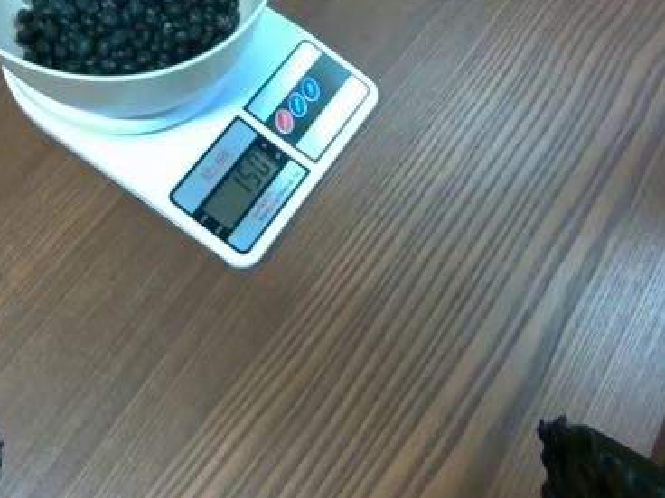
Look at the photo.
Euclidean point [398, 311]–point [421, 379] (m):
0.041
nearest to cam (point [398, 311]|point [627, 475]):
point [627, 475]
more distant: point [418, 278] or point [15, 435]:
point [418, 278]
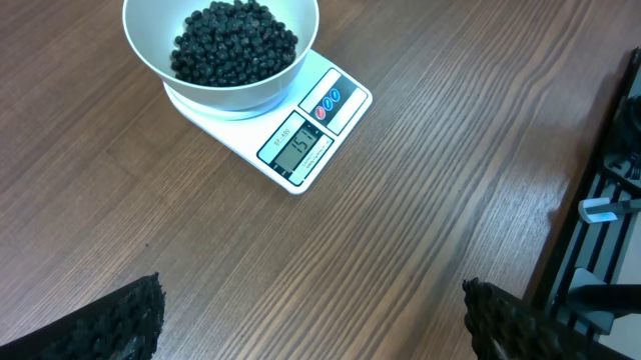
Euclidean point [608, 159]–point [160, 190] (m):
0.502
